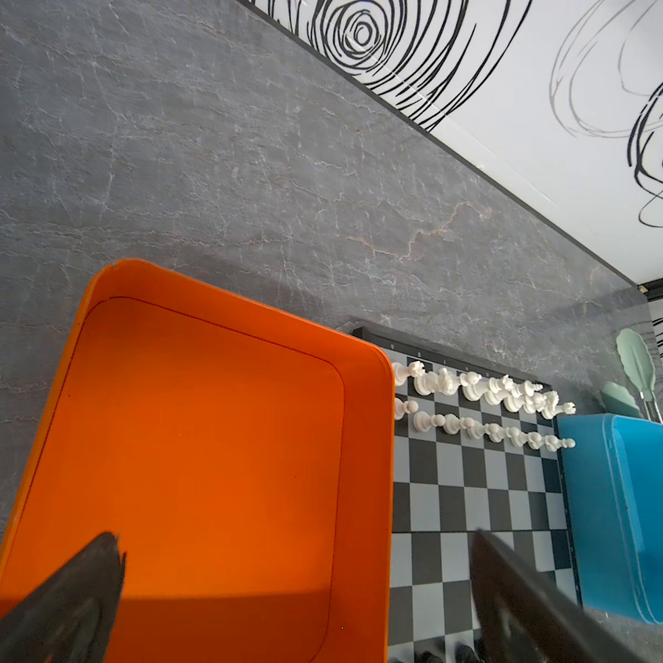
- Determine how far the end effector tips are from the orange tray @ (368,459).
a: 33.9 cm b: 23.2 cm c: 49.5 cm d: 15.9 cm
- d
